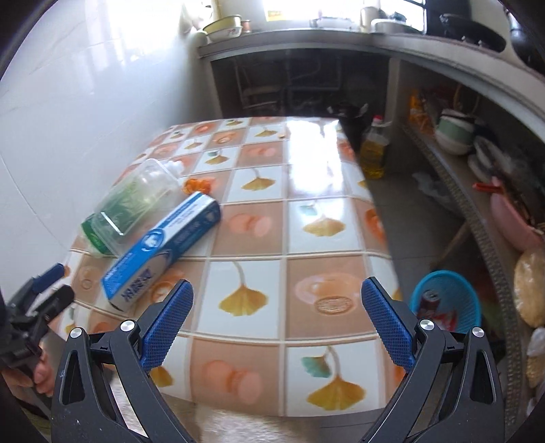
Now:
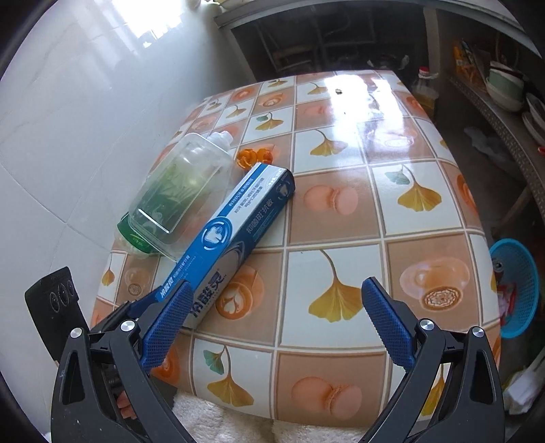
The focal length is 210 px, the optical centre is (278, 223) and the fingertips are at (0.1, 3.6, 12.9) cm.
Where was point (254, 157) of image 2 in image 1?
[198, 186]
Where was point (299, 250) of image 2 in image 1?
[218, 260]
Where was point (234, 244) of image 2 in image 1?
[163, 250]
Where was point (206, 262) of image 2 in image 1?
[141, 260]
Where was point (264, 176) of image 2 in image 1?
[197, 203]
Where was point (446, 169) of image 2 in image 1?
[357, 204]
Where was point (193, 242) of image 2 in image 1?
[136, 244]
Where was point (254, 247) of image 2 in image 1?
[182, 255]
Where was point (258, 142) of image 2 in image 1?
[204, 174]
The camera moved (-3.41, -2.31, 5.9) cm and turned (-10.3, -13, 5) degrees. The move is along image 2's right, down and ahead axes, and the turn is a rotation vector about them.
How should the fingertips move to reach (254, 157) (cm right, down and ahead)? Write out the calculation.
In image 1: (198, 186)
Lens distortion: too large to triangulate
Depth by eye: about 27.6 cm
Right of the camera: about -3.2 cm
Down from the camera: about -9.1 cm
From the fingertips = (right, down, depth) - fingertips = (-3.2, -9.1, 27.6) - (0.1, 3.6, 12.9) = (-3.3, -12.7, 14.7) cm
Between the fingers? no
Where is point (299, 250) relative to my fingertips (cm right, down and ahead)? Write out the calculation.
In image 1: (218, 260)
Lens distortion: too large to triangulate
Depth by eye: about 20.5 cm
Right of the camera = (x - centre x) * depth / focal length = (299 - 278) * 20.5 / 210 = 2.0 cm
Down from the camera = (y - centre y) * depth / focal length = (250 - 223) * 20.5 / 210 = 2.6 cm
From the fingertips = (right, down, depth) - fingertips = (2.0, 2.6, 20.5) - (0.1, 3.6, 12.9) = (1.9, -1.0, 7.6) cm
Between the fingers? no
